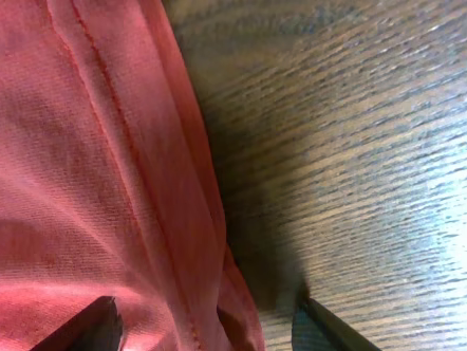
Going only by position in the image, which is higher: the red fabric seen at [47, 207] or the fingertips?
the red fabric seen at [47, 207]

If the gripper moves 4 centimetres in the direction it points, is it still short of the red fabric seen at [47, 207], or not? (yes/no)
no

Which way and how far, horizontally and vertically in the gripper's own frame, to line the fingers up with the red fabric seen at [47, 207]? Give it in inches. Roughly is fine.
left: 2 inches, then up: 1 inch

